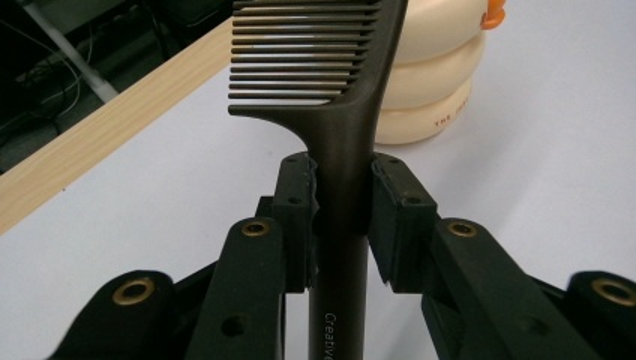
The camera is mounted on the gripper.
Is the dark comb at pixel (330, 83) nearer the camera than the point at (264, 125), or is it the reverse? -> the dark comb at pixel (330, 83)
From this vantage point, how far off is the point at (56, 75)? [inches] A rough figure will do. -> about 59 inches
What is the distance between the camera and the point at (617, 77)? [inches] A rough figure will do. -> about 9 inches
